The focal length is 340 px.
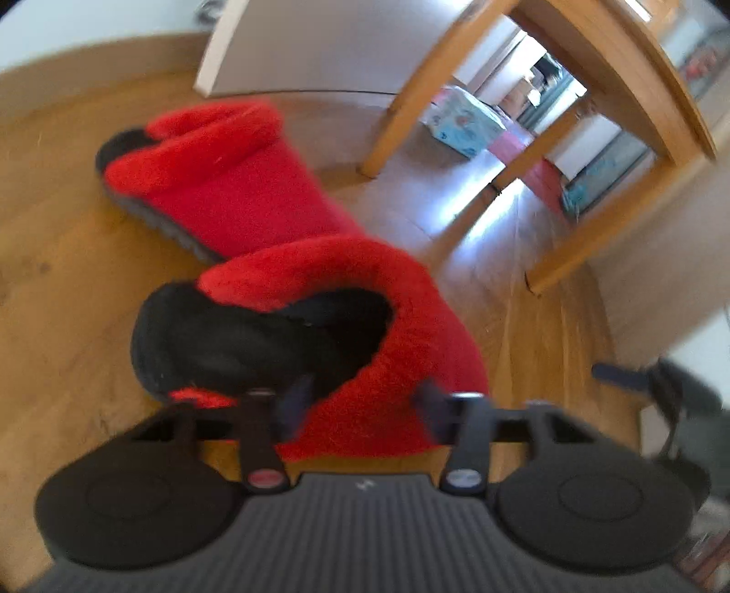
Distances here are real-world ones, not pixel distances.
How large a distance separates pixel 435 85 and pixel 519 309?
0.302 meters

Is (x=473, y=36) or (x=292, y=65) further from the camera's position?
(x=292, y=65)

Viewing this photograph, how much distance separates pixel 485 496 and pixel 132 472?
0.243ft

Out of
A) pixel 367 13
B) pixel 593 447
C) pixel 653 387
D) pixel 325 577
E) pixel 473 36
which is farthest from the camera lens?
pixel 367 13

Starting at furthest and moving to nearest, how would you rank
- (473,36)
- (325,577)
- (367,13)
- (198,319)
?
1. (367,13)
2. (473,36)
3. (198,319)
4. (325,577)

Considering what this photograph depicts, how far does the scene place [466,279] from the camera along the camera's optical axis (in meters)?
0.388

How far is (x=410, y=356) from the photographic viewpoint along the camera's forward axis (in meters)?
0.127

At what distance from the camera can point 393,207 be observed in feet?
1.318

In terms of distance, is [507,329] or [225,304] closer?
[225,304]

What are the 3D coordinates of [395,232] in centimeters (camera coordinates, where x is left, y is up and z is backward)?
(-2.8, 7.7, -37.1)

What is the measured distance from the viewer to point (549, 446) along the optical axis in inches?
2.71

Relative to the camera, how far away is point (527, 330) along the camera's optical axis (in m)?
0.400

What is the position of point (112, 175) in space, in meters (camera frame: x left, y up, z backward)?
(0.180, 0.087, -0.173)

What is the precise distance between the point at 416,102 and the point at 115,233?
0.339 meters

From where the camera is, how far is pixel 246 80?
0.363 metres

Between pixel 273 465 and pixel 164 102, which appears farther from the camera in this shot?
pixel 164 102

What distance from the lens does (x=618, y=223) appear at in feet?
1.194

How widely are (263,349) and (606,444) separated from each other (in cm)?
14.9

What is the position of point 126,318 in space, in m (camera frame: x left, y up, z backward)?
(0.147, -0.011, -0.166)

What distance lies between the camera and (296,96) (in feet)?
1.497

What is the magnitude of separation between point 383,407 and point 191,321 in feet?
0.339

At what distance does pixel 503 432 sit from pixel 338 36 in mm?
572

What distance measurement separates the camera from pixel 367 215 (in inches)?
14.37
